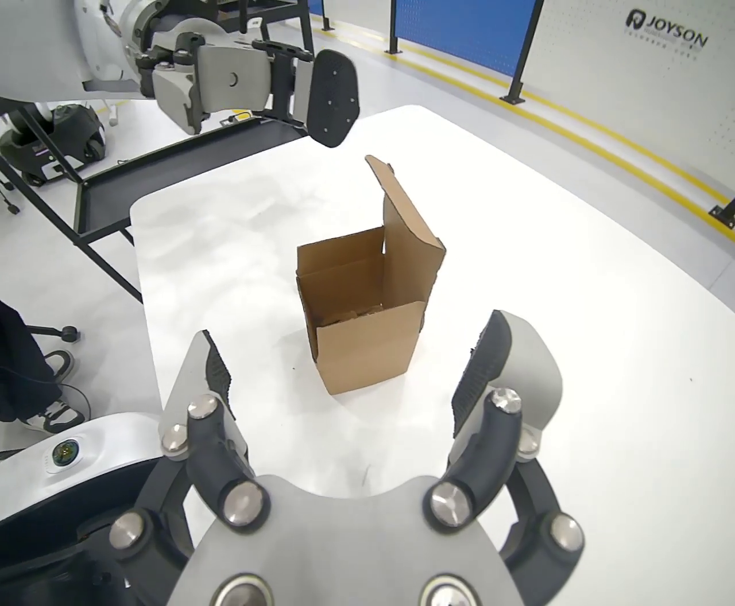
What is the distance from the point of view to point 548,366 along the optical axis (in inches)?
3.02

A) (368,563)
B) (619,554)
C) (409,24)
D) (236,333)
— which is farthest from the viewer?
(409,24)

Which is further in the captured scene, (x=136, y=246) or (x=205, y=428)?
(x=136, y=246)

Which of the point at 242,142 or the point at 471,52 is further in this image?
the point at 471,52

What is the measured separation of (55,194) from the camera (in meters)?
1.607

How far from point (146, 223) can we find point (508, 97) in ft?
7.522

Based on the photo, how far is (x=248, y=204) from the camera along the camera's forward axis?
0.422 meters

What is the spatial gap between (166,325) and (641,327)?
53.0 cm

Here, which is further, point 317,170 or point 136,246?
point 317,170

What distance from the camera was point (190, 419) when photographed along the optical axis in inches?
3.07

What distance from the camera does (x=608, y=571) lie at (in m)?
0.183

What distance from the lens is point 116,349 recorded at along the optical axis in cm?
102.5

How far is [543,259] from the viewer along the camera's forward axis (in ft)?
1.099

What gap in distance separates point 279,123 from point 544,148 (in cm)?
151.2

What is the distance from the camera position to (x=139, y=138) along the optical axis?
184.2cm

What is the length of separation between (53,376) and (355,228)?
3.715 ft

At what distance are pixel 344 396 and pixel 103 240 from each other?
1659 mm

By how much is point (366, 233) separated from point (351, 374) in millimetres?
115

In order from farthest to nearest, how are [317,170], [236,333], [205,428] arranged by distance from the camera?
[317,170]
[236,333]
[205,428]

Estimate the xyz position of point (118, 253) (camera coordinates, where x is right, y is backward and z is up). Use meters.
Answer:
(-1.112, -1.275, 0.262)

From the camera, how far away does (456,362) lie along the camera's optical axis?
276 millimetres

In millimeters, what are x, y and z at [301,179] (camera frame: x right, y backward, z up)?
(-88, -446, 208)

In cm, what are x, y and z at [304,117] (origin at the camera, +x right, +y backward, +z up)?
(-4.0, -20.9, 14.9)
